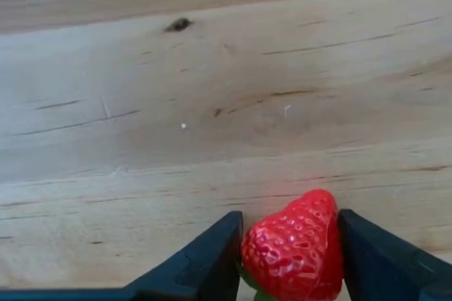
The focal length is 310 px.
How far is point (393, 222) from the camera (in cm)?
10.8
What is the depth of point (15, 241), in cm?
10.8
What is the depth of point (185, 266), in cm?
6.7
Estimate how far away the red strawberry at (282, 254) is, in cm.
9.1
